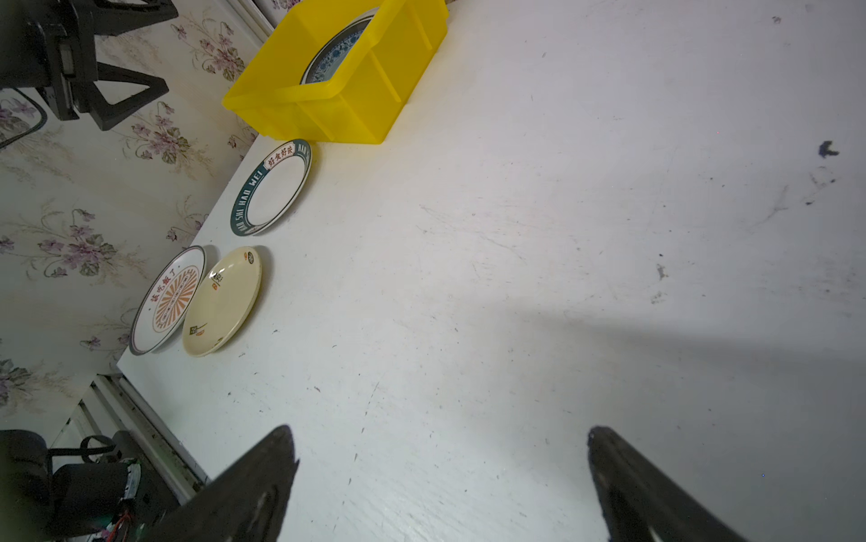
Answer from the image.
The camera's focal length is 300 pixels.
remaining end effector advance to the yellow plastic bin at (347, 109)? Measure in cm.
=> 35.8 cm
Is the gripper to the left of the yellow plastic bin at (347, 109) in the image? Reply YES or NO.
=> NO
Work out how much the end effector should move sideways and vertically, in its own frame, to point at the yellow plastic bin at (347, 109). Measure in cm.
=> 10.8 cm left, then 8.2 cm up
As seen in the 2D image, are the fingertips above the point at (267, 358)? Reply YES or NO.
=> NO
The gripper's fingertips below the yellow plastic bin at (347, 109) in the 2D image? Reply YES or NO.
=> YES
